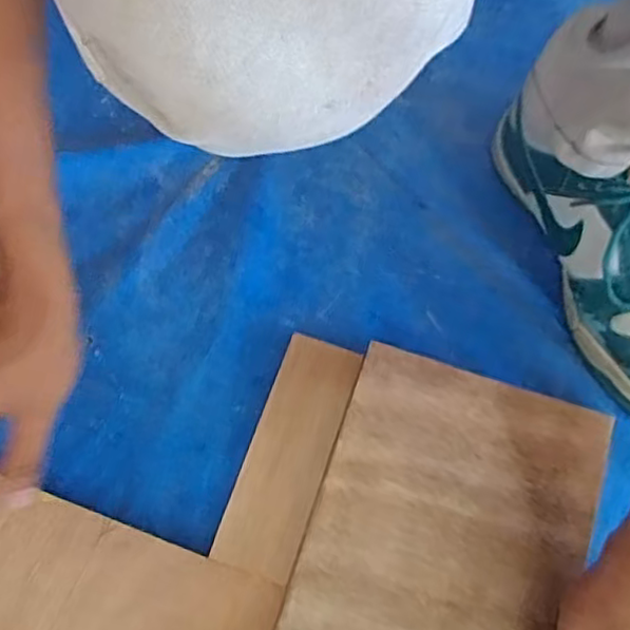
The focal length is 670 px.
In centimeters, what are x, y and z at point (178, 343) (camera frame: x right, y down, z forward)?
(-10.3, 2.2, 50.0)

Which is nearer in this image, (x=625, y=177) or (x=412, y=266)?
(x=625, y=177)

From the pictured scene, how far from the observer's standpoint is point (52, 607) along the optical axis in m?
0.397

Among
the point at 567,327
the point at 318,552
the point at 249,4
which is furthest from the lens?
the point at 567,327

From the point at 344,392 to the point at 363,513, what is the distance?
0.293 feet

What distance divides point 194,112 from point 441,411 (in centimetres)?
31.2

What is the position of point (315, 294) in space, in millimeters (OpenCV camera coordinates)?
(-1, -15, 528)

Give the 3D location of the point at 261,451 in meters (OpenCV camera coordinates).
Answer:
(-0.037, 0.093, 0.453)

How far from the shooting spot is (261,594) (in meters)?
0.415

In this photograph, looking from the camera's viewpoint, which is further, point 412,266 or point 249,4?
point 412,266

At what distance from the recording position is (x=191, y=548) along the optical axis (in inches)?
16.92

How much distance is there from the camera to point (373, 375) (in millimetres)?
464

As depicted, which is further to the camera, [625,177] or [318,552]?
[625,177]

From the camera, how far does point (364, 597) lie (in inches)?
15.82

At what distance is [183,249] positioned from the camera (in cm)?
53.4

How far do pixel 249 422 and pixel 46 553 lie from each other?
163 mm

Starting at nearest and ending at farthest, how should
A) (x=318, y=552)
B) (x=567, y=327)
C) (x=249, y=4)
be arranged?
(x=249, y=4)
(x=318, y=552)
(x=567, y=327)

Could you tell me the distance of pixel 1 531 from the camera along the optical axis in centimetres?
41.3

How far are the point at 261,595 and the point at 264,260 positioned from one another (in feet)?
0.820

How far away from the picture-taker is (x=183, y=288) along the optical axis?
0.519 m

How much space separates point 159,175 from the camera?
558 millimetres

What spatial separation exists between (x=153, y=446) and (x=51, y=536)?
0.090 meters

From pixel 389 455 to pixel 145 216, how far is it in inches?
10.75
